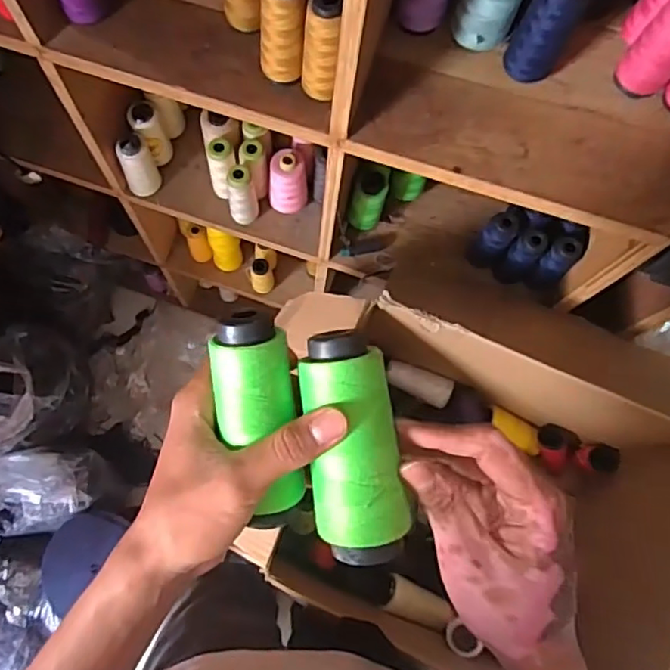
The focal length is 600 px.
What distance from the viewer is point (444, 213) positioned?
3.003 feet

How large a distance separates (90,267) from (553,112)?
3.116ft

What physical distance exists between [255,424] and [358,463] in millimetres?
56

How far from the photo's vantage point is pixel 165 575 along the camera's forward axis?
304mm

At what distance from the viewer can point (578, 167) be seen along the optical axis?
0.609 metres

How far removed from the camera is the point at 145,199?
2.981 ft

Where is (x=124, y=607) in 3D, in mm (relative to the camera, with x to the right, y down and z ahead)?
(-110, 142, 302)

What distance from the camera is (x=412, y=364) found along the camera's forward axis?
37.46 inches

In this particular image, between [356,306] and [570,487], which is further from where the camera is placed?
[570,487]

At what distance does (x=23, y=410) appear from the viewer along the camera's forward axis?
0.973 metres

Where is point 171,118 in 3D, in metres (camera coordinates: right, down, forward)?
(-0.251, -0.332, 0.885)

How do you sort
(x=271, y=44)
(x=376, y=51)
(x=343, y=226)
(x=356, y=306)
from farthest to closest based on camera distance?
(x=343, y=226) → (x=356, y=306) → (x=376, y=51) → (x=271, y=44)

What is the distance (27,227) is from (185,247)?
1.080 ft

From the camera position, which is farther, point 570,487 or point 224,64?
point 570,487

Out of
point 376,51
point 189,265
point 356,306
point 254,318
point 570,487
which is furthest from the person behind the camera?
point 189,265

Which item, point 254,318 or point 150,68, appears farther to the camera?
point 150,68

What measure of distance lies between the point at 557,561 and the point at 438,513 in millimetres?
58

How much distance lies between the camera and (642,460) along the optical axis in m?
0.893

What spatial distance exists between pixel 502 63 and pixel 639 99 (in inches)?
5.44

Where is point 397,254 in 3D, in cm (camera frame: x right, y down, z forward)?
(9.0, -12.2, 91.2)

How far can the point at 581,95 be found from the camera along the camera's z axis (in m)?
0.625

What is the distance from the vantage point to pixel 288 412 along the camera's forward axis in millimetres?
319

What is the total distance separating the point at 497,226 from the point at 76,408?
97.7 cm
